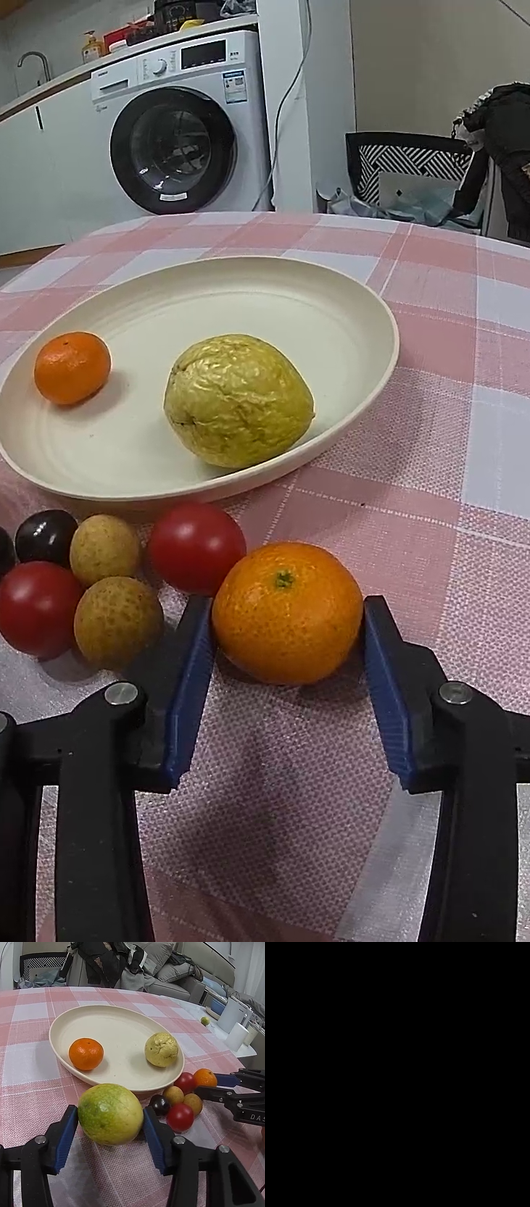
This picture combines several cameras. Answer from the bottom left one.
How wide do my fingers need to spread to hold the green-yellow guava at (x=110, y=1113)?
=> About 4.6 centimetres, judging by the image.
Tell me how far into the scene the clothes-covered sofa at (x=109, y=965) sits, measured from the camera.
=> The clothes-covered sofa at (x=109, y=965) sits about 87.4 centimetres away.
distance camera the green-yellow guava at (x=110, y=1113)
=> 9.8 centimetres or so.
